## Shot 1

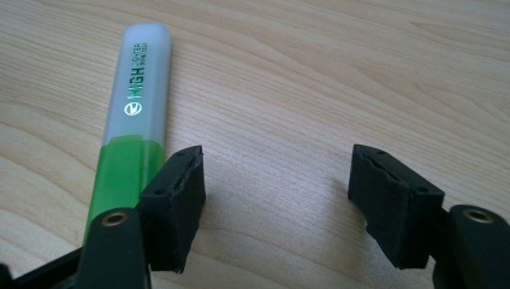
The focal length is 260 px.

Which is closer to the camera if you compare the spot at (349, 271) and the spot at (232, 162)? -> the spot at (349, 271)
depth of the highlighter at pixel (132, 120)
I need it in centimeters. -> 11.0cm
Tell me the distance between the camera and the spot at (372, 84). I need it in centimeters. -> 13.9cm
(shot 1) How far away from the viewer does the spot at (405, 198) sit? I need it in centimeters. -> 6.3cm
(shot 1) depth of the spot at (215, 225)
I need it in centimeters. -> 10.1cm
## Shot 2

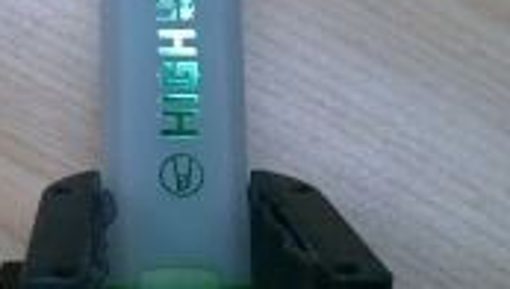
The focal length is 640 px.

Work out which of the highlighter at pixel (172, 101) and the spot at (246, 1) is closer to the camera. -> the highlighter at pixel (172, 101)
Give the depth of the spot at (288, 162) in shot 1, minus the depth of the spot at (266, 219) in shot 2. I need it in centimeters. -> 3.0cm
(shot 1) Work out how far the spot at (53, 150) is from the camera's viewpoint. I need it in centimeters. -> 11.9cm
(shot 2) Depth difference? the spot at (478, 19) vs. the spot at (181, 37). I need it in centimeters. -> 4.9cm
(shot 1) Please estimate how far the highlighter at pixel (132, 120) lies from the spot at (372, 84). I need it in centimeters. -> 12.0cm
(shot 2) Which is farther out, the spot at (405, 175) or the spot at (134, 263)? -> the spot at (405, 175)
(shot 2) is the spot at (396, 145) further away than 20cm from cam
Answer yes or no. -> no
